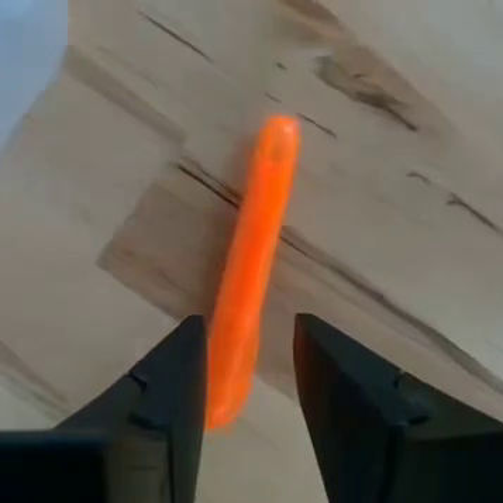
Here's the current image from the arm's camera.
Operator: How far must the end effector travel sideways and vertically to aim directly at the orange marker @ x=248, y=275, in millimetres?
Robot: left by 0 mm, up by 9 mm
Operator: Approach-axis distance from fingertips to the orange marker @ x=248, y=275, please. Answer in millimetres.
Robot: ~15 mm
